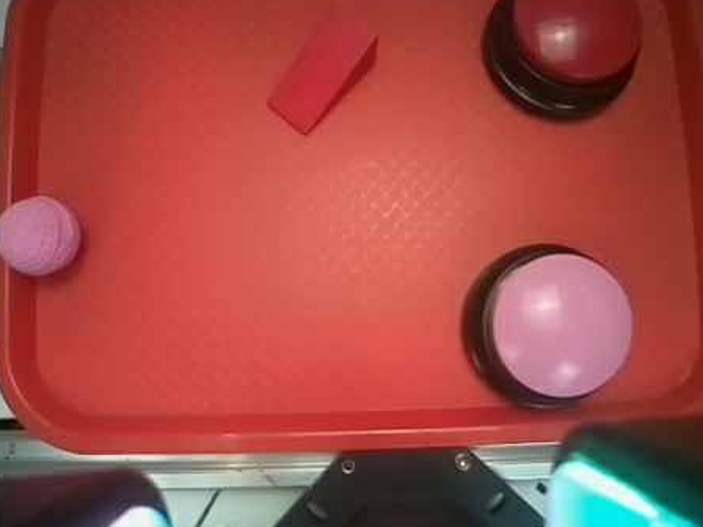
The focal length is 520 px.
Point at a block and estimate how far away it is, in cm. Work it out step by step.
Position in the image: (322, 71)
Opposite edges: (289, 123), (361, 22)
Size in the image = sqrt((361 - 289)**2 + (123 - 22)**2) = 124 px
Real size ~ 6.6 cm
Depth = focal length * real size / size in the image = 520 * 6.6 / 124 = 27.7 cm
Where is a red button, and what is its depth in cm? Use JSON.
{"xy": [565, 36], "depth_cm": 26.1}
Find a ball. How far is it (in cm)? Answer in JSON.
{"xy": [40, 237], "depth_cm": 26.1}
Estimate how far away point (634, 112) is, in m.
0.30
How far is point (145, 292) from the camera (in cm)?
28.6
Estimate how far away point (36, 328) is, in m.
0.28
